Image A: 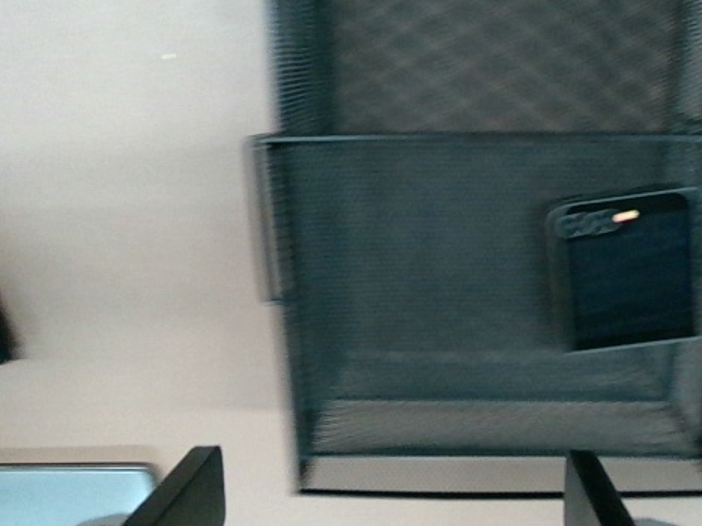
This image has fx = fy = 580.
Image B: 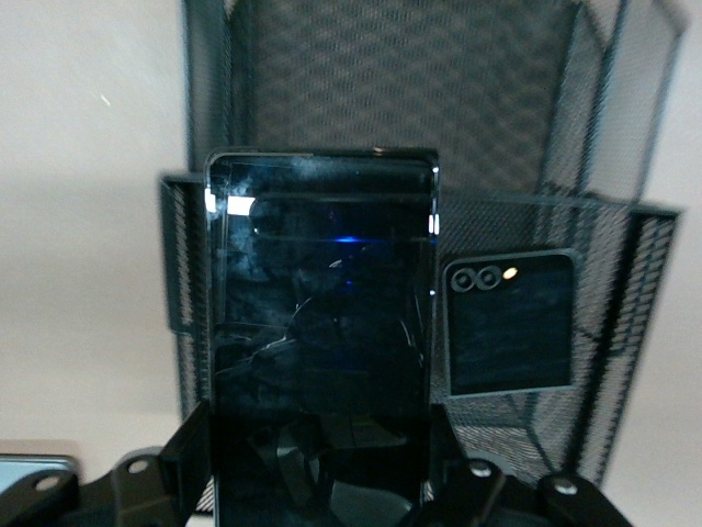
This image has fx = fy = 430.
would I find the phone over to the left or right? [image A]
Right.
